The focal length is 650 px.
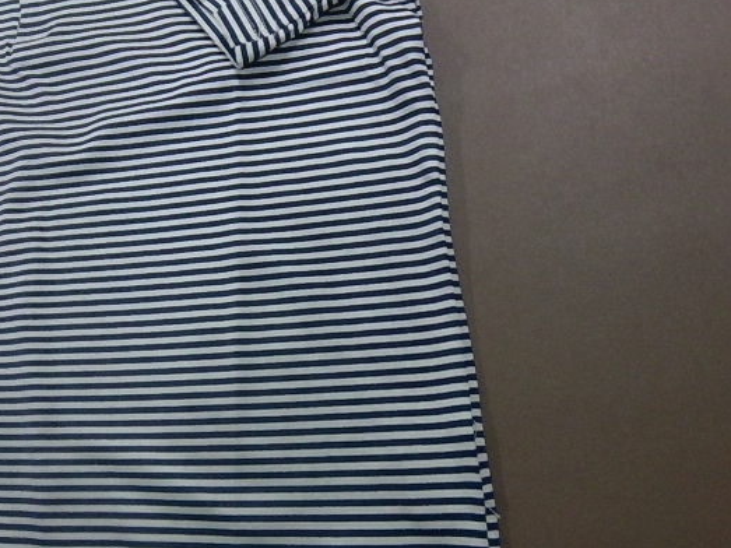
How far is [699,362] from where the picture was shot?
0.887 ft

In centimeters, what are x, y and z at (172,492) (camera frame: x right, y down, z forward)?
(-9.2, 10.4, 31.0)

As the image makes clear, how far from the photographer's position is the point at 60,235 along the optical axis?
364 millimetres

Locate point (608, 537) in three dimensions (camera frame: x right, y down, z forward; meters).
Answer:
(0.101, 0.110, 0.262)

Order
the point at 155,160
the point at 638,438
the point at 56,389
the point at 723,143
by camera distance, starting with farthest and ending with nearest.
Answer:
the point at 155,160 > the point at 56,389 > the point at 723,143 > the point at 638,438

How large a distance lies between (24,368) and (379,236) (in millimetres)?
201

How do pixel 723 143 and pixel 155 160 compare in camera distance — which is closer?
pixel 723 143

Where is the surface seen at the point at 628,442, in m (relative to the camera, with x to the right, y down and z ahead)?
(0.112, 0.072, 0.269)

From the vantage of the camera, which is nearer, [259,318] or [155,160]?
[259,318]

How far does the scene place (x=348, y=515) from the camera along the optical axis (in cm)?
28.6

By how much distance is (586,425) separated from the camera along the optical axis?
0.275 metres

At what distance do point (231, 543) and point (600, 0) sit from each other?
1.048 feet

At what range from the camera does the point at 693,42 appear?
1.008 ft

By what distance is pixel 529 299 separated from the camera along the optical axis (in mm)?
295

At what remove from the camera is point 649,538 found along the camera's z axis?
0.258 m

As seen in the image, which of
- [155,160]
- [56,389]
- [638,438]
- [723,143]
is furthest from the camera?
[155,160]

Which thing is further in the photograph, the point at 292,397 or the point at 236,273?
the point at 236,273

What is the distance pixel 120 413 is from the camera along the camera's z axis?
328 mm

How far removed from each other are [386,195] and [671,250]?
136 millimetres

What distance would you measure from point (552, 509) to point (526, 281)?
0.101 meters

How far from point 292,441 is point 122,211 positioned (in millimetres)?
160

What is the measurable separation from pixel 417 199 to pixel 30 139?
23.4cm

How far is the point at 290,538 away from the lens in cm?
29.1
